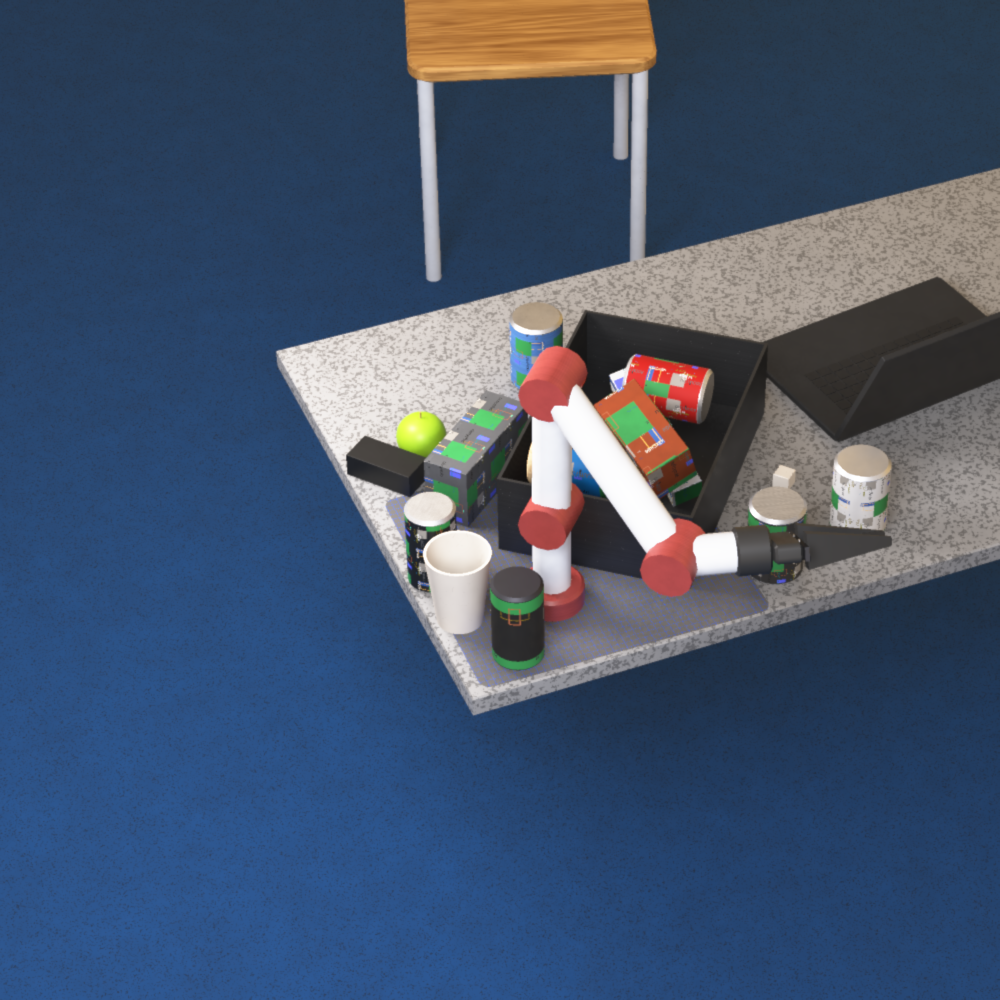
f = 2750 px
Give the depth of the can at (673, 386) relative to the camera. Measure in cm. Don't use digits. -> three hundred sixty-two centimetres
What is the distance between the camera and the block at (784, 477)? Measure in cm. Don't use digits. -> three hundred sixty-seven centimetres
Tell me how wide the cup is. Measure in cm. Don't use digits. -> eight centimetres
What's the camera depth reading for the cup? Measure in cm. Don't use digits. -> three hundred forty centimetres
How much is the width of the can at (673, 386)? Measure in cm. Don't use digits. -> seven centimetres
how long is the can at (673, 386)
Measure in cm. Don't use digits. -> twelve centimetres
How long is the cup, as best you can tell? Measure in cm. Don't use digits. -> thirteen centimetres
